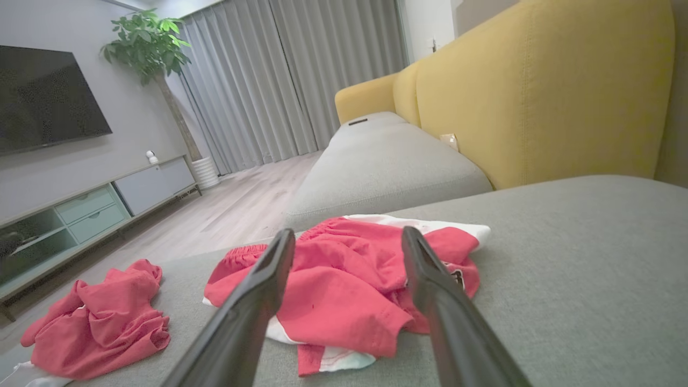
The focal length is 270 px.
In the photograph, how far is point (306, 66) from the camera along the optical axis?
3.443 metres

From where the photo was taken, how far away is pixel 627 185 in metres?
0.364

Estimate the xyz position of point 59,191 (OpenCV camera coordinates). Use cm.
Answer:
(-220.8, -18.8, 196.3)

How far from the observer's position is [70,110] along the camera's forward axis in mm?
2057

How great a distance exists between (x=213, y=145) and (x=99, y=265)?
100.93 inches

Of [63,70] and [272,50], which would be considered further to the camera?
[272,50]

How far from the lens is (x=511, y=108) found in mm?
535

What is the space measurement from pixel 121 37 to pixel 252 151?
185.5 cm

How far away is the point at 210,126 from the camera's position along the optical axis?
3.828m

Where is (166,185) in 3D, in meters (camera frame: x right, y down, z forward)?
(-1.746, -0.295, 2.575)

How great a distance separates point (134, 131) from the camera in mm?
2720

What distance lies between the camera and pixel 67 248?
1.708 metres

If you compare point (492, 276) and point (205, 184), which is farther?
point (205, 184)

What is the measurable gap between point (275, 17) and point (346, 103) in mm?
1617

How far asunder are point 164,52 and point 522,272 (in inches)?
148.04

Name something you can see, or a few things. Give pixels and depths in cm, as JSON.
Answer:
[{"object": "yellow backrest", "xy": [537, 80], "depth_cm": 48.4}, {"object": "grey sofa seat", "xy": [564, 269], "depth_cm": 24.1}]

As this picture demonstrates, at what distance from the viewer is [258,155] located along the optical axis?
3.960 m

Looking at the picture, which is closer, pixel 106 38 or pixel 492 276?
pixel 492 276
